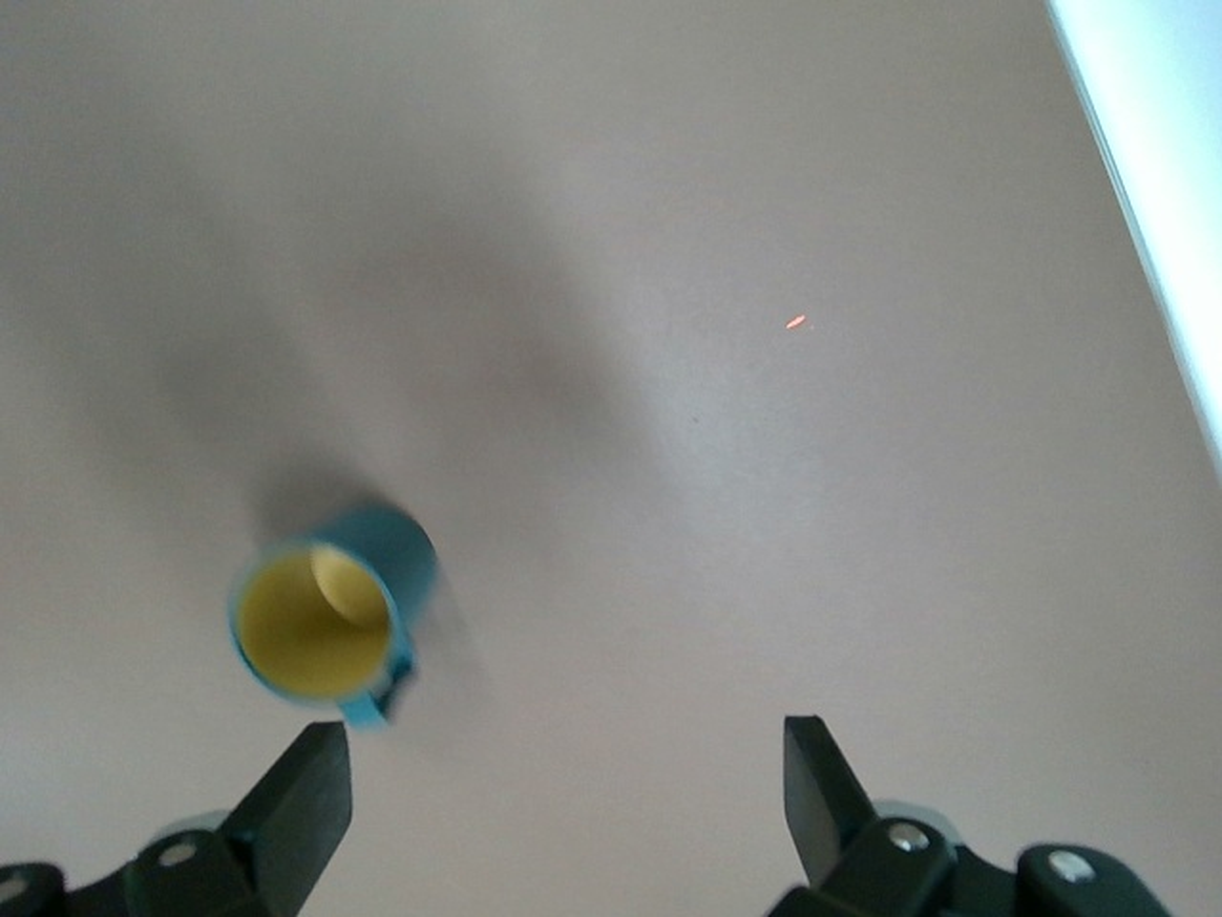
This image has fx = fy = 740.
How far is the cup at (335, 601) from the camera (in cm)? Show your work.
Actual span ≈ 11.3 cm
Edges: (295, 699), (374, 507)
Span in pixels = √((374 - 295)² + (699 - 507)²) = 208 px
Distance = focal length × actual span / span in pixels = 740 × 11.3 / 208 = 40.2 cm
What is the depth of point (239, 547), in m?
0.439
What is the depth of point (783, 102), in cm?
40.0
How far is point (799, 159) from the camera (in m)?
0.405
